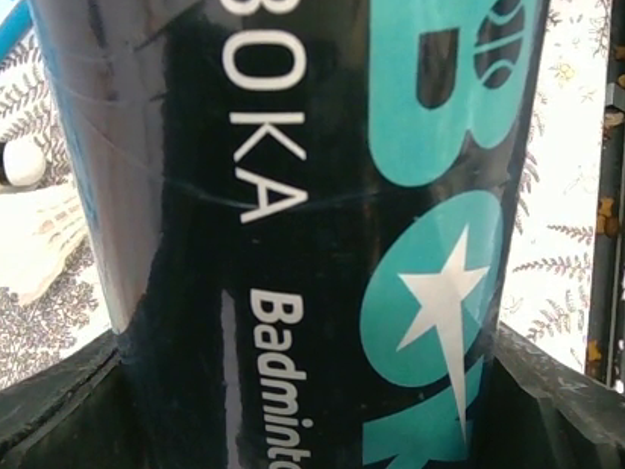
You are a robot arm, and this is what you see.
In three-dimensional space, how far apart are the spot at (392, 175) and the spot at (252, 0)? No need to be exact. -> around 1 inch
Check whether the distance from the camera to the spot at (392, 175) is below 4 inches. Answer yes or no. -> yes
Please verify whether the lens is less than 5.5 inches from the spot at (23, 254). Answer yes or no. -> no
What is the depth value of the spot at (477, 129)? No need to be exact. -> around 3 inches
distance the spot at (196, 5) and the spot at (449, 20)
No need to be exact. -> around 1 inch
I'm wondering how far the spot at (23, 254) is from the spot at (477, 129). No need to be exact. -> around 12 inches
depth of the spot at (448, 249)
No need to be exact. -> around 3 inches
